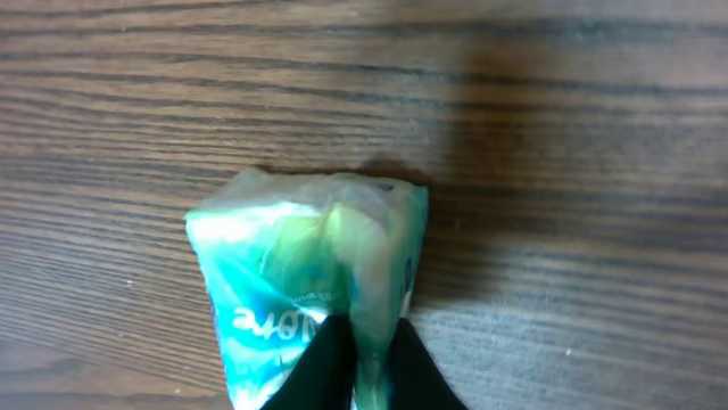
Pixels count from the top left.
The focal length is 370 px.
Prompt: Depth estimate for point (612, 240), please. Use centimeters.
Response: 8.3 cm

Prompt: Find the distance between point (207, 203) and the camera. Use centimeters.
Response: 10.3 cm

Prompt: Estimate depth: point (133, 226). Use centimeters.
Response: 12.2 cm

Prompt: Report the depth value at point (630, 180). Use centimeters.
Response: 7.8 cm

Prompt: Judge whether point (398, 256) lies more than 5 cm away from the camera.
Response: yep

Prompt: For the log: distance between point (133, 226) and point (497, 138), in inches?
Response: 4.6 in

